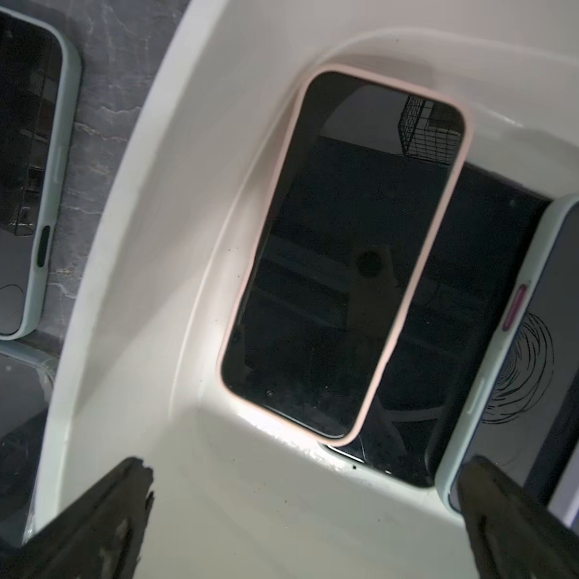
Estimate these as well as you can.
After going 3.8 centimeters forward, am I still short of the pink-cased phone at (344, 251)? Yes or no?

Yes.

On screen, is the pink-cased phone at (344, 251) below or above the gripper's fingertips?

Above.

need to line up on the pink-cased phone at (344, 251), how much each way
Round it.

2 centimeters right / 4 centimeters up.

